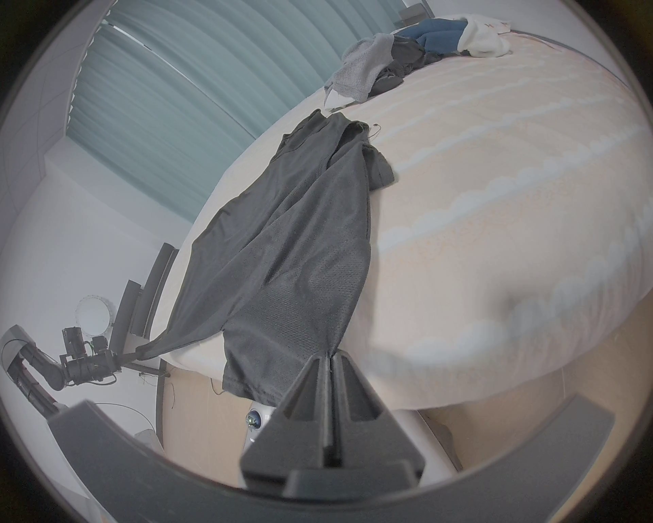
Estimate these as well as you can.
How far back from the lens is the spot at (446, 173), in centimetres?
I'd estimate 11.4 centimetres.

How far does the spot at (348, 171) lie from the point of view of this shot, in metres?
Approximately 0.153 metres.

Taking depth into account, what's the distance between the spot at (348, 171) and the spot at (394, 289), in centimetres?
The distance is about 11.4 centimetres.

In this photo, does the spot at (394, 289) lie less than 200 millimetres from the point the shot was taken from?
yes

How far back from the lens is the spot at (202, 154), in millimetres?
The camera is 1465 millimetres from the spot at (202, 154).

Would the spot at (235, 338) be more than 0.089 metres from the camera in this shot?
yes

